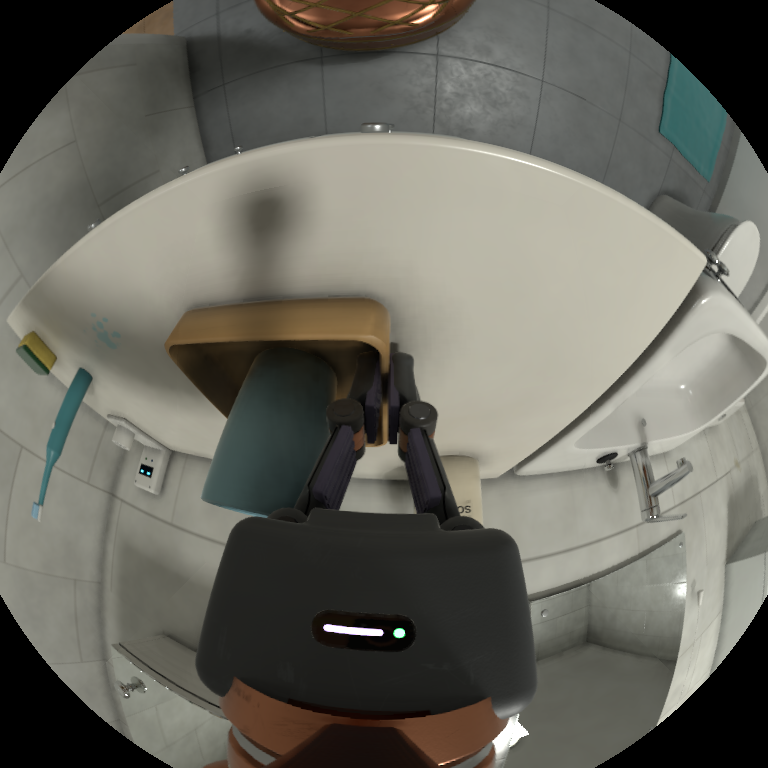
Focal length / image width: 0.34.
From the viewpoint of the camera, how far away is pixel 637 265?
83mm

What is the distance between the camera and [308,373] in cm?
14.5

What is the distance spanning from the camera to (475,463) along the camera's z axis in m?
0.32

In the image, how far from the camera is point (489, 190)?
75 mm

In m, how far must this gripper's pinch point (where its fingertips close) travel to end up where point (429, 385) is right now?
0.06

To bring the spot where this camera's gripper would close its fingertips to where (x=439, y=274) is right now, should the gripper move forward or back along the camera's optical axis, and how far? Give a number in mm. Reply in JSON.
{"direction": "back", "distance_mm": 25}

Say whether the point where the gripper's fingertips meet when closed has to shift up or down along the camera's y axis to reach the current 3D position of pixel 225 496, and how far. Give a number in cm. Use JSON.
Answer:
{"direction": "down", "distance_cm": 4.8}

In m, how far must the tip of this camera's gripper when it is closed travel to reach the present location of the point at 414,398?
0.03

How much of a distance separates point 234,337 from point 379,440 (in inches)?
5.48

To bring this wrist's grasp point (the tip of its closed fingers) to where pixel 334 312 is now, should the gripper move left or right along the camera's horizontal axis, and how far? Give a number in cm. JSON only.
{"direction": "left", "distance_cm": 2.2}

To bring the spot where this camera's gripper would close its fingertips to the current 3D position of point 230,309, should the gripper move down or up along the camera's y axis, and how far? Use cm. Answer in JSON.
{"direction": "up", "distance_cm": 4.0}

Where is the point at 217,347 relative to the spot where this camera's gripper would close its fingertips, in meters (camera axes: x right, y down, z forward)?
(-0.112, -0.026, 0.016)

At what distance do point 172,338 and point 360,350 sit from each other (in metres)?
0.11

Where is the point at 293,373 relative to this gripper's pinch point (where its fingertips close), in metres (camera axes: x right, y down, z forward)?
(-0.050, -0.007, 0.003)

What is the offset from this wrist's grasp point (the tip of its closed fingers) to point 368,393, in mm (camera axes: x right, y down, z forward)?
(-7, 3, -25)

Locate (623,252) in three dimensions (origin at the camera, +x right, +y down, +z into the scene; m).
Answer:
(0.119, -0.066, 0.081)

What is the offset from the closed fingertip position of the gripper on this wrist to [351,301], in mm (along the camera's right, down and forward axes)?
(-15, -39, -19)

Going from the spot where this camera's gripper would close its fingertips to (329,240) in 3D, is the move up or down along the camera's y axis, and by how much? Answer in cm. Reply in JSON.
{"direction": "up", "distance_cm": 6.2}

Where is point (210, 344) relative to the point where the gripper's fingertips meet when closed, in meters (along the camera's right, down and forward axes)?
(-0.117, -0.027, 0.013)

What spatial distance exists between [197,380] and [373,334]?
4.97 inches
